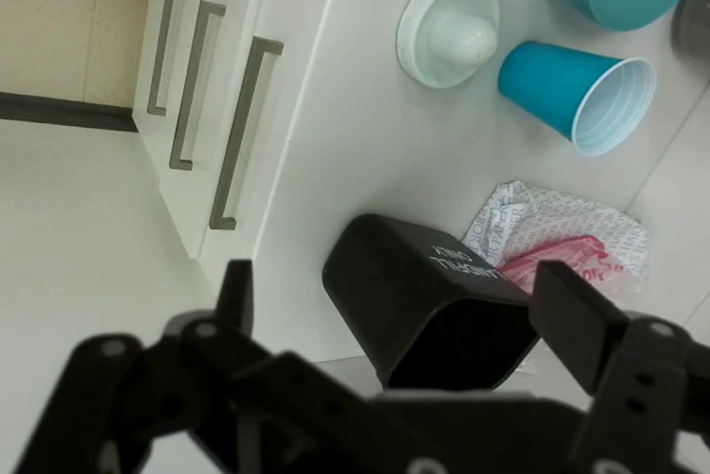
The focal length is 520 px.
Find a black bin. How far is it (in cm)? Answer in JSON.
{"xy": [403, 276], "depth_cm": 48.2}
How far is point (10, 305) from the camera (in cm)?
67.2
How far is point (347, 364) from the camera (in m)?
0.71
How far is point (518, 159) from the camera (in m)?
0.65
